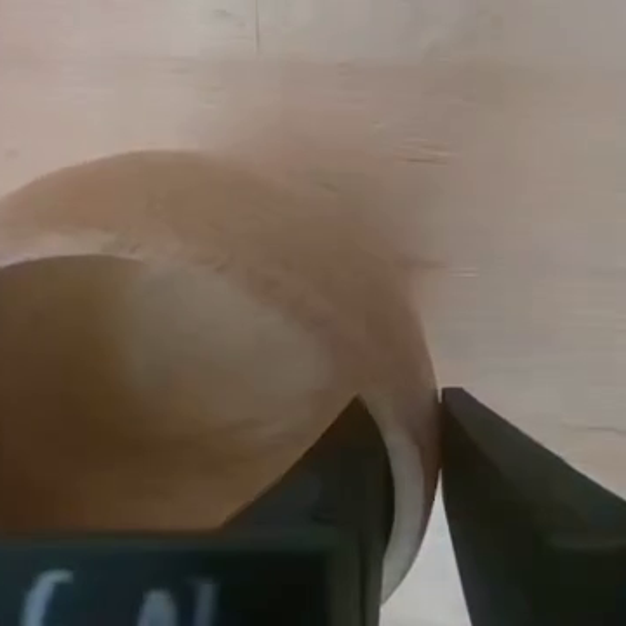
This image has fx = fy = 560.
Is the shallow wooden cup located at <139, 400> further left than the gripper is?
Yes.

